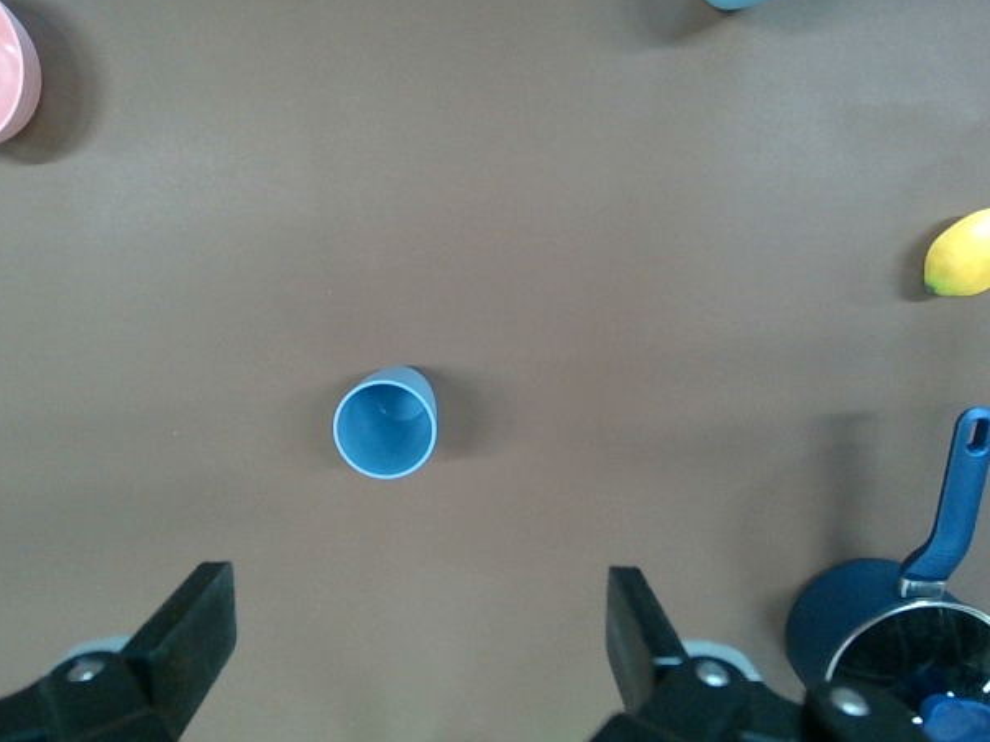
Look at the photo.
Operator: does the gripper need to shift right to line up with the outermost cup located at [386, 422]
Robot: nope
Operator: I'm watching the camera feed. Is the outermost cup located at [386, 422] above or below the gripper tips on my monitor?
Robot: above
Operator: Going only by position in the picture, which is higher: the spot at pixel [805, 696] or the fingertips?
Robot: the fingertips
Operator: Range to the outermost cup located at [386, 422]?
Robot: ~581 mm
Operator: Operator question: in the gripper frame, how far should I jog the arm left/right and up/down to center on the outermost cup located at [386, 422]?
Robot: 60 mm left, 54 mm down
